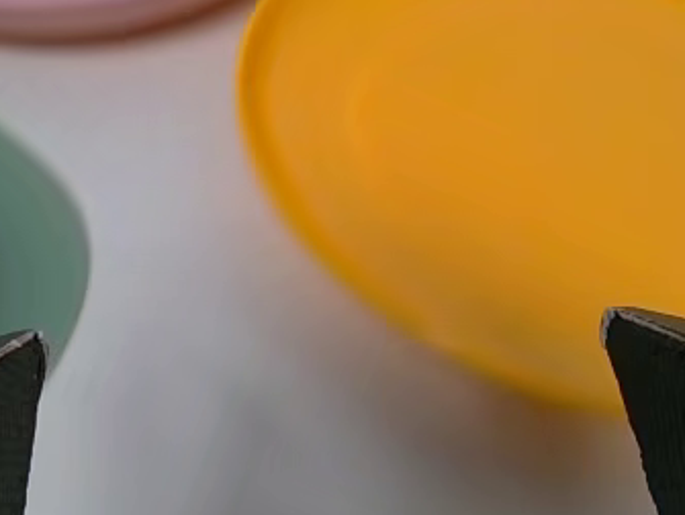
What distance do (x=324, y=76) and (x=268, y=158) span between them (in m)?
0.04

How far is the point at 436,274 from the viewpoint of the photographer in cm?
19.4

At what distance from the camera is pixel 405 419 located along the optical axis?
6.82 inches

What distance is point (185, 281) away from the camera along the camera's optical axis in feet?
0.62

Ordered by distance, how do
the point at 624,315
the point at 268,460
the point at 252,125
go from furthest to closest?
the point at 252,125 → the point at 268,460 → the point at 624,315

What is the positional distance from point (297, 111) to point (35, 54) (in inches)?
3.29

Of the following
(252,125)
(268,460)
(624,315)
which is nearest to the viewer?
(624,315)

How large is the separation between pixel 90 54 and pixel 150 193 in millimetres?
60

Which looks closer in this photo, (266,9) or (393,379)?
(393,379)

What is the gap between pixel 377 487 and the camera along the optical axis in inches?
6.45

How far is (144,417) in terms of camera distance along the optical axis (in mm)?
167

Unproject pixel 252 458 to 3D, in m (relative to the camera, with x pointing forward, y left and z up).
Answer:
(0.165, 0.019, -0.042)

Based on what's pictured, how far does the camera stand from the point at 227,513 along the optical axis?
0.514 ft

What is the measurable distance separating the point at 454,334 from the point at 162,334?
0.07 meters

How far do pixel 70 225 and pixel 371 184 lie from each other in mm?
77

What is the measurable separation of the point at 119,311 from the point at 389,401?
6.5cm

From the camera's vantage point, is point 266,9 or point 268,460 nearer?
point 268,460

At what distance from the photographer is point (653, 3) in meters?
0.28

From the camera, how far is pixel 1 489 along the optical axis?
0.08 m

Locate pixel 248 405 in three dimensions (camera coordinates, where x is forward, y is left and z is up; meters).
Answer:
(0.172, 0.020, -0.032)

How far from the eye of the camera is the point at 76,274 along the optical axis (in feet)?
0.61

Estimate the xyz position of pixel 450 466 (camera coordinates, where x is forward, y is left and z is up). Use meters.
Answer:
(0.167, -0.022, -0.043)

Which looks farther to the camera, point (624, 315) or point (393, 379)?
point (393, 379)
